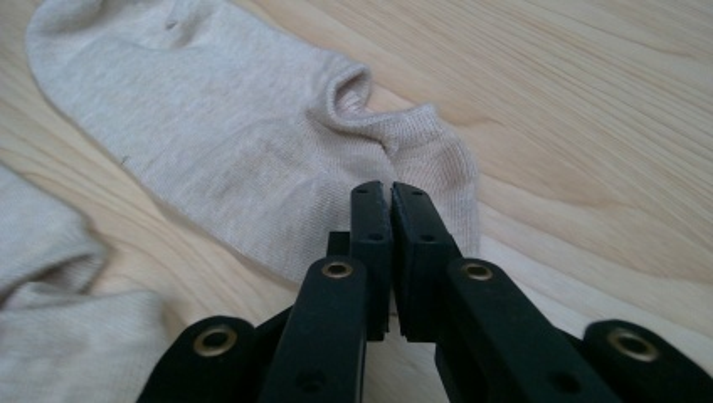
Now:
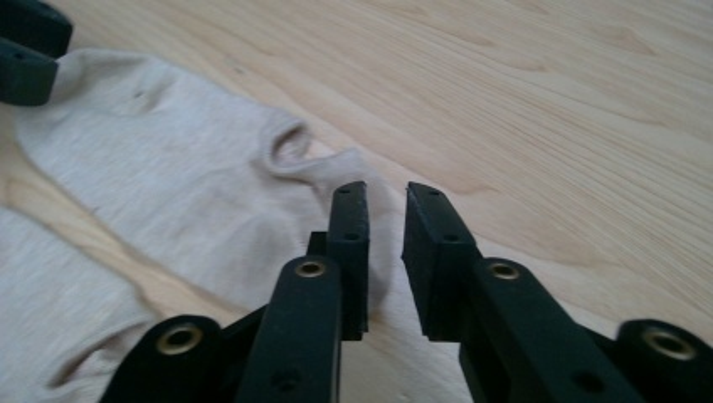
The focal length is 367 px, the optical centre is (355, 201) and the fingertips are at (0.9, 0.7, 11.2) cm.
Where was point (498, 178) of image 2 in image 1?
[502, 110]
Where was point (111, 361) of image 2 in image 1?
[48, 294]
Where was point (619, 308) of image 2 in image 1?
[629, 251]
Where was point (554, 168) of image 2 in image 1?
[565, 101]
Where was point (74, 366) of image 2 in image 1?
[5, 298]
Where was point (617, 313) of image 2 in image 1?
[627, 257]
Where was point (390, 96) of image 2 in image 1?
[383, 17]
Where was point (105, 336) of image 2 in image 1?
[41, 267]
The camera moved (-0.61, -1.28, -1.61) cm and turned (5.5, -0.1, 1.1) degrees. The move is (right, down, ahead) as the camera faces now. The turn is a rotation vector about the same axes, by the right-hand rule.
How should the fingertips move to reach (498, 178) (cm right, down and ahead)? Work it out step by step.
Same point in image 1: (502, 110)
Lens distortion: small
Without the rotation = (502, 110) rotated by (-5.5, 0.1, -1.1) degrees = (499, 144)
Shift in y = 144 - 178 = -34 px
Pixels from centre = 144 - 201 = -57 px
Depth = (focal length × move down - pixels from centre × move ahead) / shift = (367 × (-1.28) - (-57) × (-1.61)) / (-34) = (-469.76 - 91.77) / (-34) = -561.53 / (-34) = 16.5 cm
Right of the camera = (x - centre x) × depth / focal length = (498 - 355) × 16.5 / 367 = 6.4 cm
Down from the camera = (y - centre y) × depth / focal length = (178 - 201) × 16.5 / 367 = -1.0 cm
Offset = (right, down, depth) - fingertips = (6.4, -1.0, 16.5) - (0.9, 0.7, 11.2) = (5.5, -1.7, 5.3) cm
Between the fingers? no
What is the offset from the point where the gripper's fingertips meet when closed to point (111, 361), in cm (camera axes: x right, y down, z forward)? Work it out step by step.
Same point in image 1: (48, 294)
Lens distortion: small
Without the rotation = (48, 294) rotated by (-5.5, 0.1, -1.1) degrees = (42, 339)
Shift in x = 42 - 111 = -69 px
Pixels from centre = 42 - 355 = -313 px
Depth = (focal length × move right - pixels from centre × move ahead) / shift = (367 × (-0.61) - (-313) × (-1.61)) / (-69) = (-223.87 - 503.93) / (-69) = -727.8 / (-69) = 10.5 cm
Right of the camera = (x - centre x) × depth / focal length = (111 - 355) × 10.5 / 367 = -7.0 cm
Down from the camera = (y - centre y) × depth / focal length = (361 - 201) × 10.5 / 367 = 4.6 cm
Offset = (right, down, depth) - fingertips = (-7.0, 4.6, 10.5) - (0.9, 0.7, 11.2) = (-7.9, 3.9, -0.7) cm
Between the fingers? no
